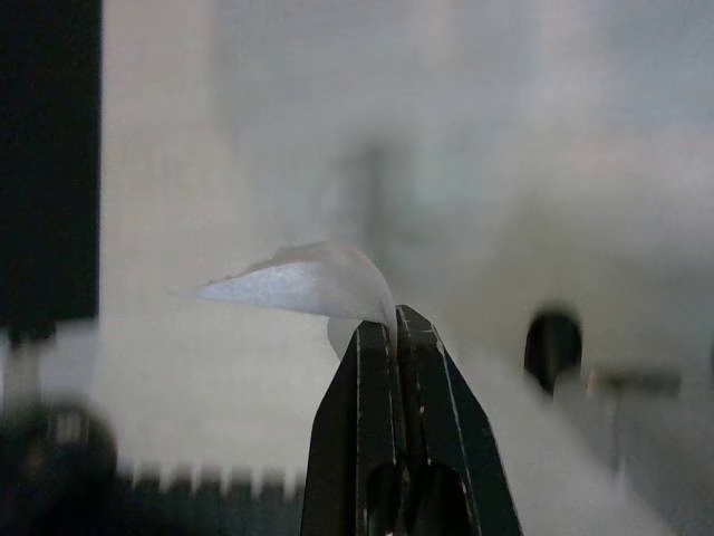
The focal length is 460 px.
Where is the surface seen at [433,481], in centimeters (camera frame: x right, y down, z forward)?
(1.1, 3.2, 6.6)

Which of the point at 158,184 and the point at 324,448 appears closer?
the point at 324,448

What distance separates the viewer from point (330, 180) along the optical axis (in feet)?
2.310

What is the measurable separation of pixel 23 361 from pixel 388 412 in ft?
3.280

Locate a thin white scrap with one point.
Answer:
(298, 283)

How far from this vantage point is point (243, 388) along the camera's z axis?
29.22 inches

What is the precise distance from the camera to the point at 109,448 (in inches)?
31.73

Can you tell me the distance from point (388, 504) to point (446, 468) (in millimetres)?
10

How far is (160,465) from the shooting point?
0.785 m

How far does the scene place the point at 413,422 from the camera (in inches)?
2.78

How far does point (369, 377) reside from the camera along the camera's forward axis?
3.11 inches

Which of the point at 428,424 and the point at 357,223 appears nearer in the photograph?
the point at 428,424

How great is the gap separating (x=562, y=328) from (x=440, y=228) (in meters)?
0.214

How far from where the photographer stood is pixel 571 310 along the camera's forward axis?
604 millimetres

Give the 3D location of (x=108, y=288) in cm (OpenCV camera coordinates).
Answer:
(-44.2, 4.1, 79.6)

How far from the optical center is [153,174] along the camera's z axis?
78.8 cm

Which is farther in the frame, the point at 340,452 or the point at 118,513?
the point at 118,513

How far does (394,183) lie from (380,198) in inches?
1.15
